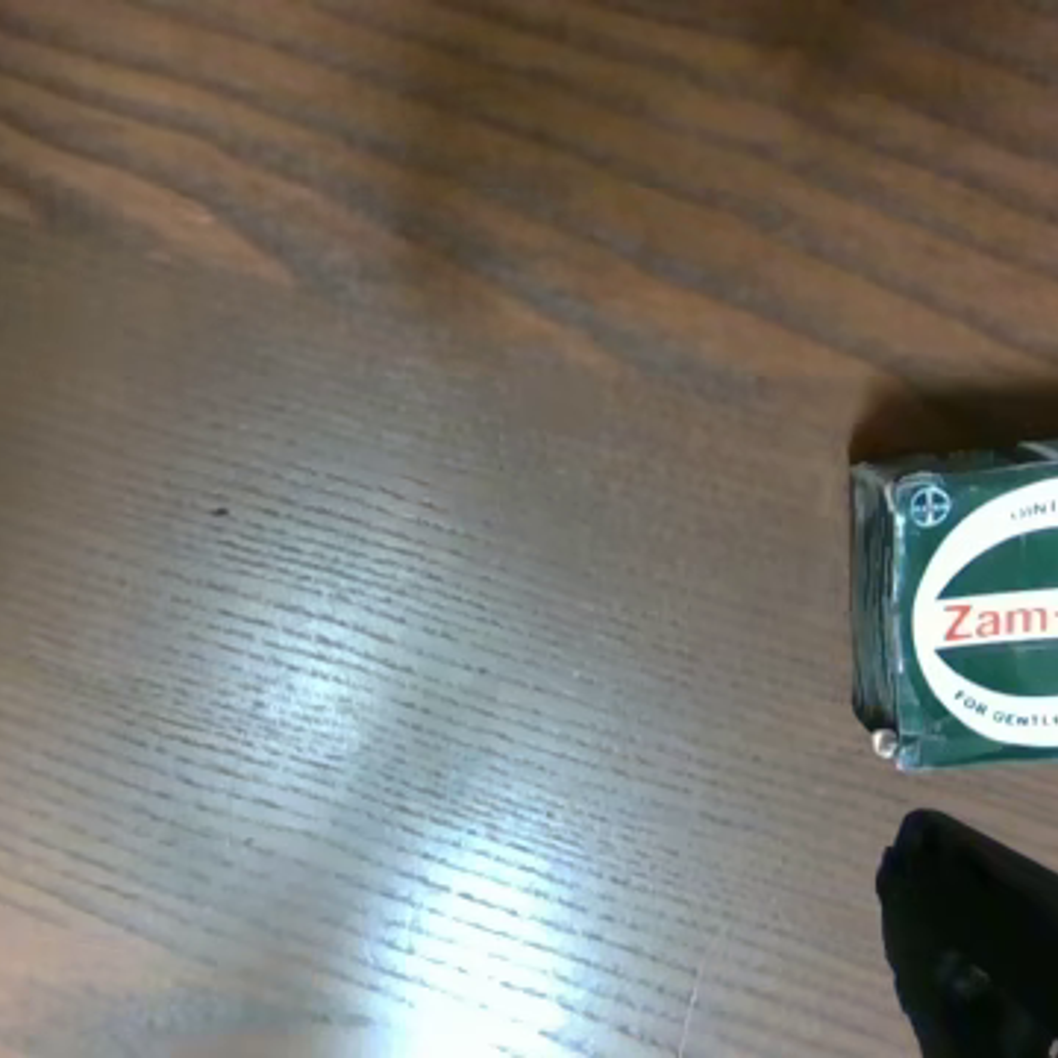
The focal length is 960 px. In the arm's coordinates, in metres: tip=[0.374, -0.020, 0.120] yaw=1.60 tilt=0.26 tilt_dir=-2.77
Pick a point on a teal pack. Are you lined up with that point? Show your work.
Teal pack: at (1041, 548)
Spot straight below the gripper: (457, 562)
Error right in the picture ≈ 0.113 m
Error up in the picture ≈ 0.013 m
Picture right, in the arm's axes = (cos(yaw), sin(yaw)) = (cos(1.60), sin(1.60)) = (-0.029, 1.000)
Picture up, in the arm's axes = (-sin(yaw), cos(yaw)) = (-1.000, -0.029)
Move = error right · picture right + error up · picture up = 0.113 · (-0.029, 1.000) + 0.013 · (-1.000, -0.029) = (-0.016, 0.113) m
Goal = tip + move = (0.374, -0.020) + (-0.016, 0.113) = (0.358, 0.093) m
Length of the move = √((-0.016)² + 0.113²) = 0.114 m
Lined up (within 0.02 m)? 0.114 ≥ 0.02, so no
